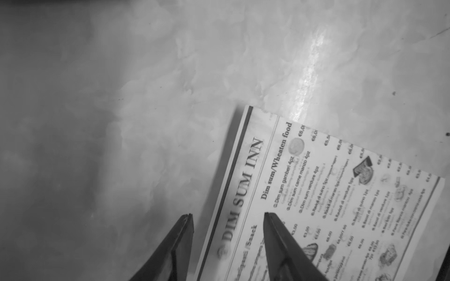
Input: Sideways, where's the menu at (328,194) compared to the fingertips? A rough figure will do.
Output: right: 88 mm
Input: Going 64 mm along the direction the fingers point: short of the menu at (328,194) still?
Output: no
